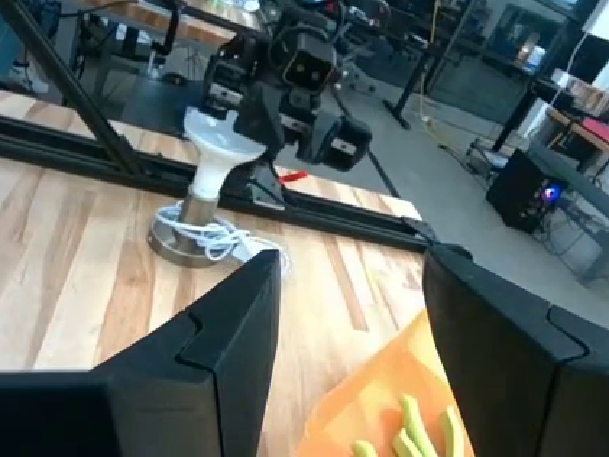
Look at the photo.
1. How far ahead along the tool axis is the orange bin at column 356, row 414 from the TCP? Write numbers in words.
twenty-seven centimetres
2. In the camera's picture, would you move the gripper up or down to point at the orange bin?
down
